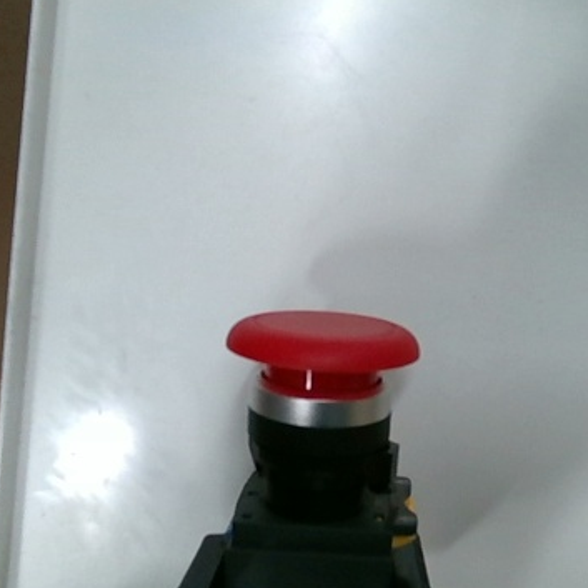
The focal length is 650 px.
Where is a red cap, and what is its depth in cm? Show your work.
Position in the image: (318, 353)
Edge pixels: (231, 351), (416, 359)
Size in pixels = sqrt((416 - 231)**2 + (359 - 351)**2) = 185 px
Real size ~ 3.7 cm
Distance = focal length * real size / size in pixels = 650 * 3.7 / 185 = 13.0 cm
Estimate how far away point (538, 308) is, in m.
0.17
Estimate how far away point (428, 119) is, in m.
0.16
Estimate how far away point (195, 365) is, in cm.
16.9
